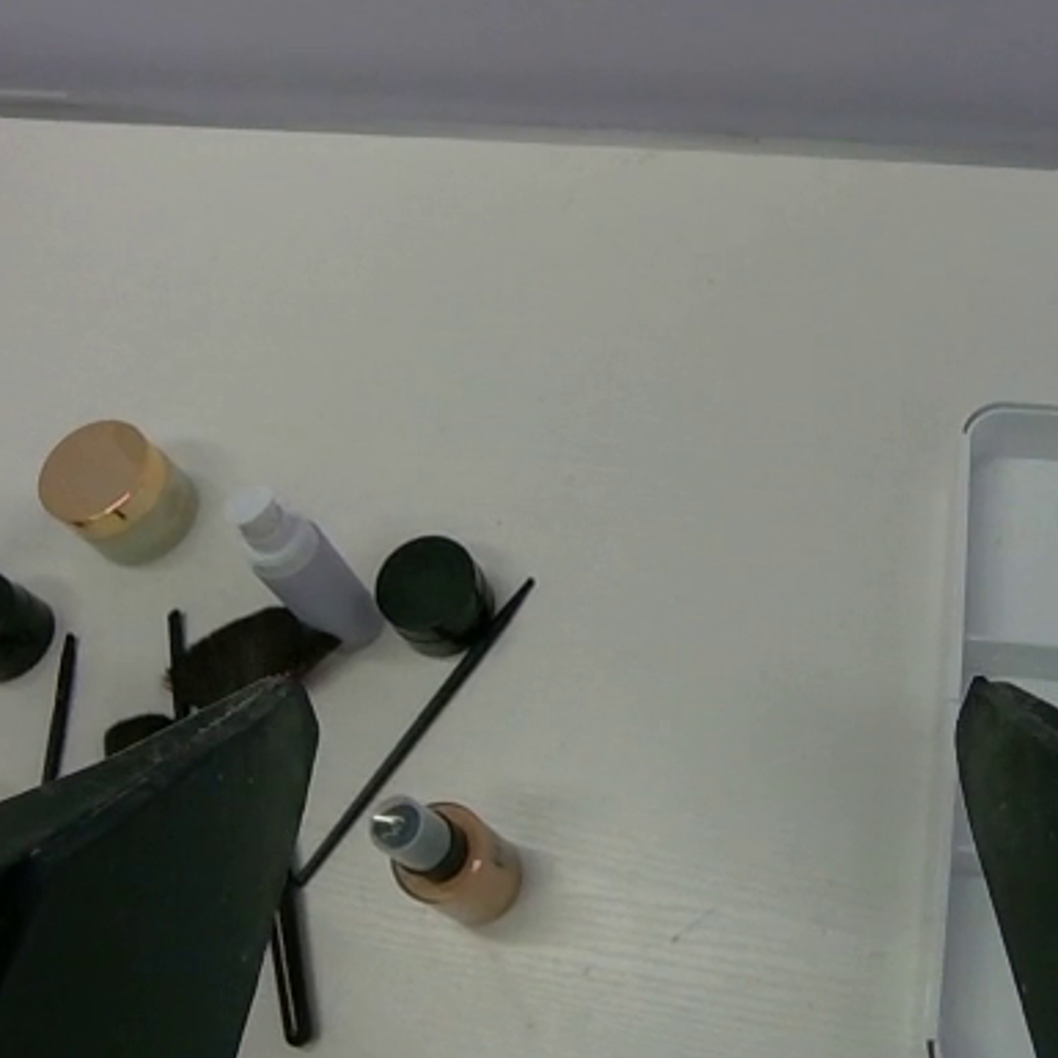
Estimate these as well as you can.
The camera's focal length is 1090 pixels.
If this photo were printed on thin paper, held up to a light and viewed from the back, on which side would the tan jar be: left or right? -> right
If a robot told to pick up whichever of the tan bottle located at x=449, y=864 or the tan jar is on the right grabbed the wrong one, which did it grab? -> the tan jar
